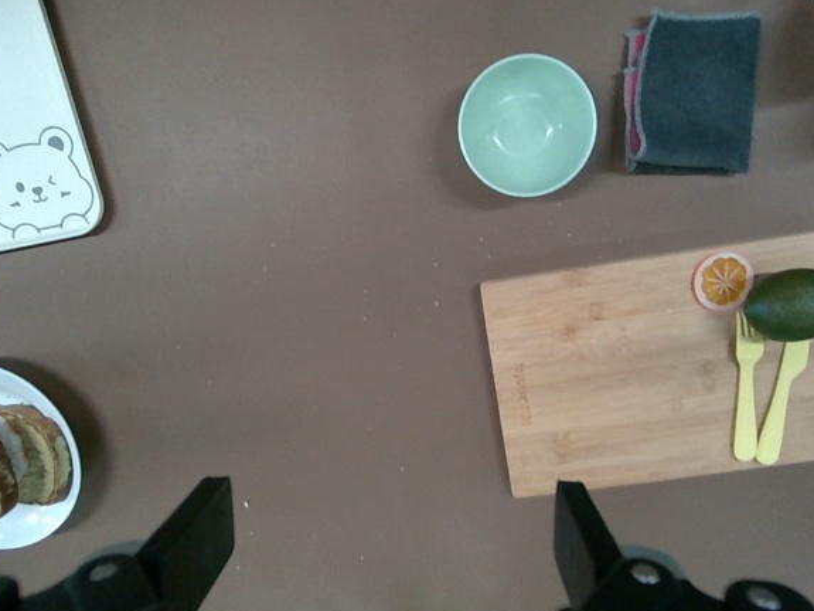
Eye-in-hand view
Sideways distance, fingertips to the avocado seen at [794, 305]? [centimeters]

Around 32.5 centimeters right.

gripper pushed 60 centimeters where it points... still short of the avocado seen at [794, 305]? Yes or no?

no

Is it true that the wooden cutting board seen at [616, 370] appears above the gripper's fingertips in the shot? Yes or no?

Yes.

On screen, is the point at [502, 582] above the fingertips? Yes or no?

No.

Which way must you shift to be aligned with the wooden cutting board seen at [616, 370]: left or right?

Confirmed: right.

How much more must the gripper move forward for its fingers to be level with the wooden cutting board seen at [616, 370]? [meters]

That'd be 0.382 meters.

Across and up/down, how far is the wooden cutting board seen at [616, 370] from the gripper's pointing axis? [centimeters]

It's 19.7 centimeters right and 6.2 centimeters down in the gripper's frame.

